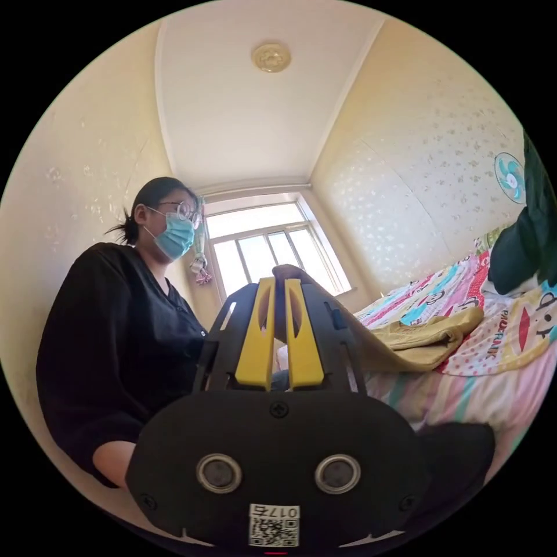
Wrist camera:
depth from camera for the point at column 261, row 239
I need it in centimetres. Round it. 260
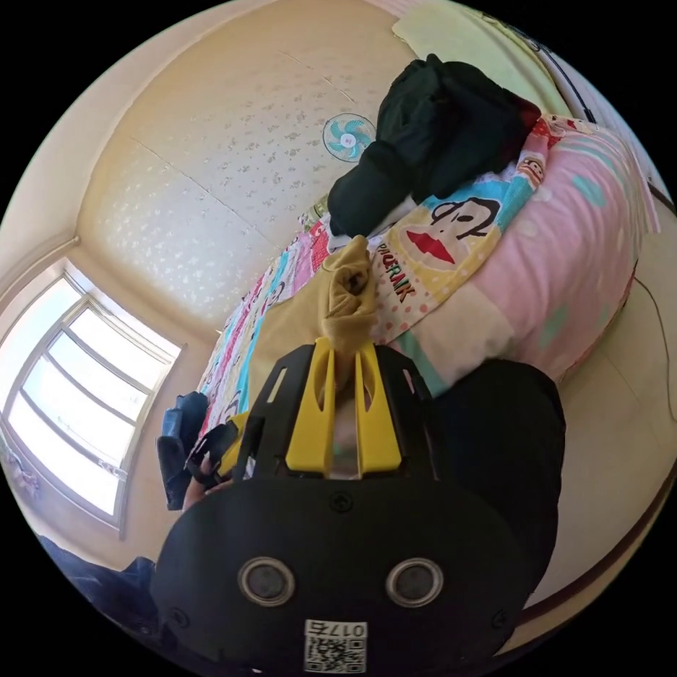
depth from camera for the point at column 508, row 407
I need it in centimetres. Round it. 14
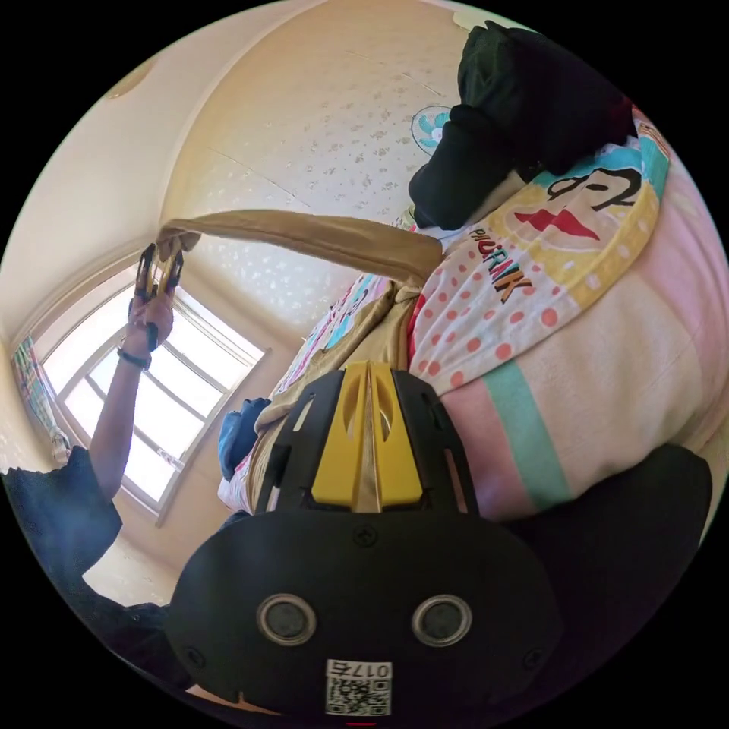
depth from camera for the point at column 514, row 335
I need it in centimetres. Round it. 10
